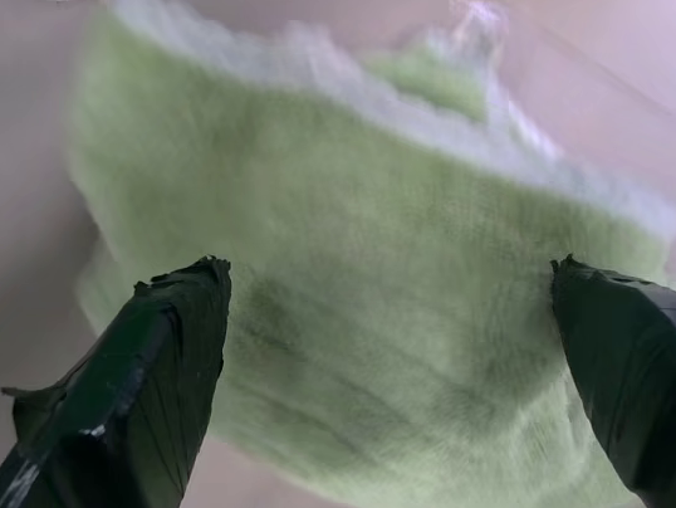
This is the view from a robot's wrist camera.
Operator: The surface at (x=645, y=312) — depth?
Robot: I'd say 2.8 inches.
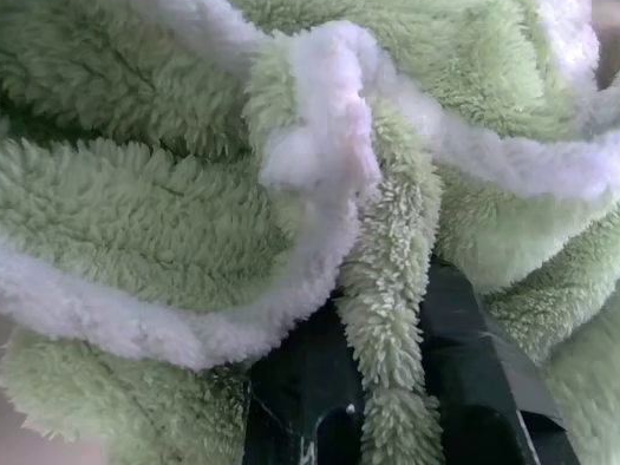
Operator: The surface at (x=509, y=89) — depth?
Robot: I'd say 3.0 inches.
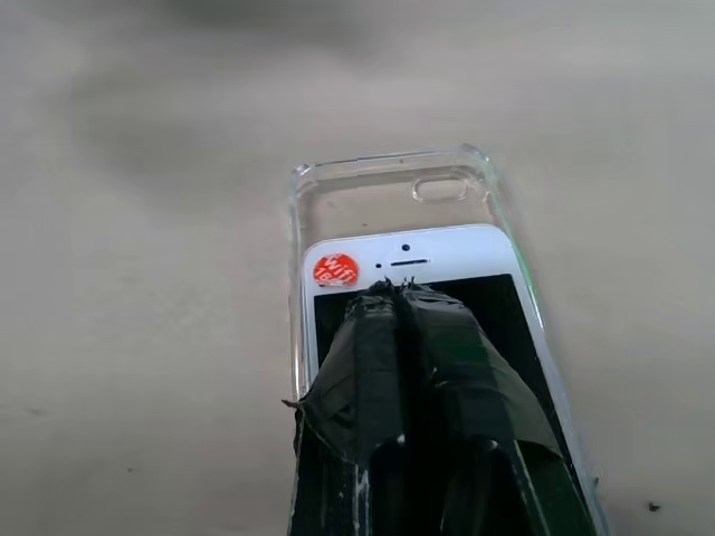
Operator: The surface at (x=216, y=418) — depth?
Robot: I'd say 3.8 inches.
